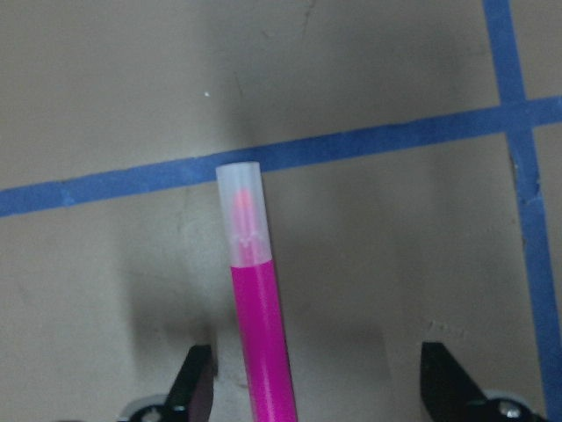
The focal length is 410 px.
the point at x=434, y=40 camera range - 0.153 m
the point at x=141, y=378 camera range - 0.156 m
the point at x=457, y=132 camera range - 0.155 m
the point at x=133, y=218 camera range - 0.153 m
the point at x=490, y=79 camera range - 0.154 m
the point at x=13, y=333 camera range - 0.154 m
